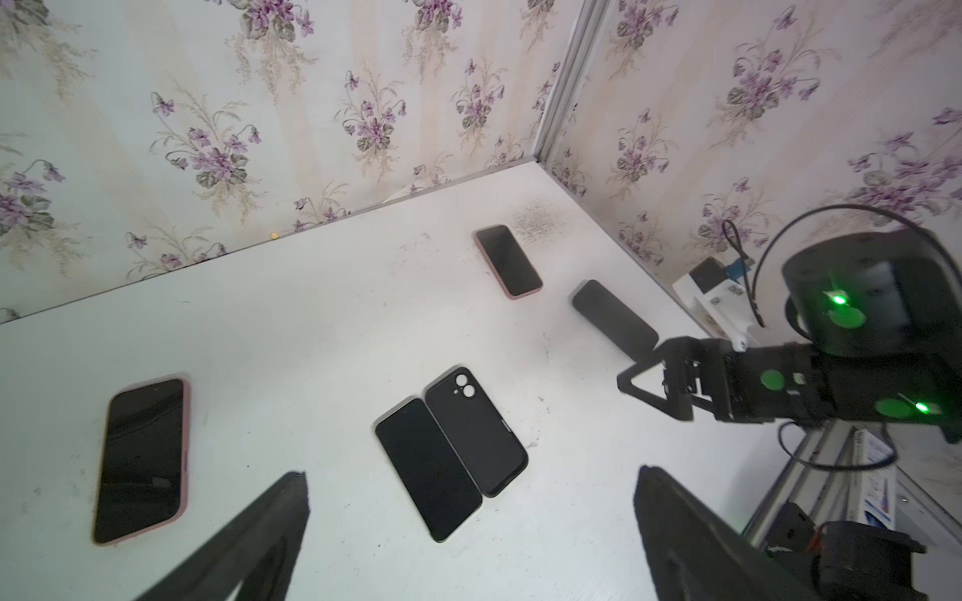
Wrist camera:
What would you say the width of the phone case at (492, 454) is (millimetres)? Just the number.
75
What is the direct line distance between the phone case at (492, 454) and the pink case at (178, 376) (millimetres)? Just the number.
406
